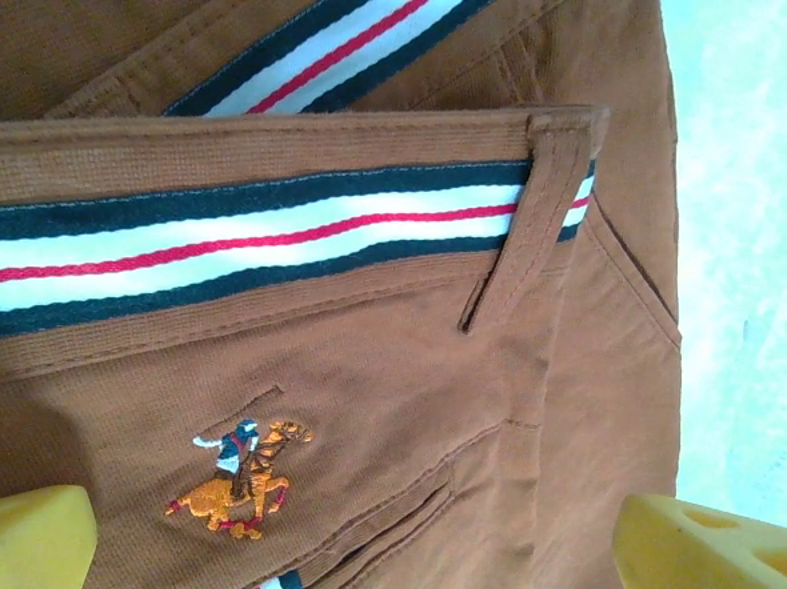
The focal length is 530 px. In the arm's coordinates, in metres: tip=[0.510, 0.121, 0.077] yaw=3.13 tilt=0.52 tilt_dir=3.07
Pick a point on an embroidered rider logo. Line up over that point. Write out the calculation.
Embroidered rider logo: pixel (243, 480)
Where the gripper would land: (279, 409)
Offset right in the image: about -0.011 m
Offset up in the image: about -0.014 m
Image right, in the arm's axes = (cos(yaw), sin(yaw)) = (cos(3.13), sin(3.13)) = (-1.000, 0.012)
Image up, in the arm's axes = (-sin(yaw), cos(yaw)) = (-0.012, -1.000)
Move = offset right * image right + offset up * image up = -0.011 * (-1.000, 0.012) + (-0.014) * (-0.012, -1.000) = (0.011, 0.014) m
Goal = tip + move = (0.510, 0.121) + (0.011, 0.014) = (0.521, 0.135) m
Length of the move = sqrt(0.011^2 + 0.014^2) = 0.018 m
Lined up before the move (within 0.02 m)? 0.018 < 0.02, so yes
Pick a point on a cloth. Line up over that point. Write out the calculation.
Cloth: pixel (379, 280)
Where the gripper would land: (279, 409)
Offset right in the image: about 0.027 m
Offset up in the image: about 0.026 m
Image right, in the arm's axes = (cos(yaw), sin(yaw)) = (cos(3.13), sin(3.13)) = (-1.000, 0.012)
Image up, in the arm's axes = (-sin(yaw), cos(yaw)) = (-0.012, -1.000)
Move = offset right * image right + offset up * image up = 0.027 * (-1.000, 0.012) + 0.026 * (-0.012, -1.000) = (-0.027, -0.026) m
Goal = tip + move = (0.510, 0.121) + (-0.027, -0.026) = (0.483, 0.095) m
Length of the move = sqrt((-0.027)^2 + (-0.026)^2) = 0.037 m
Lined up before the move (within 0.02 m)? 0.037 >= 0.02, so no
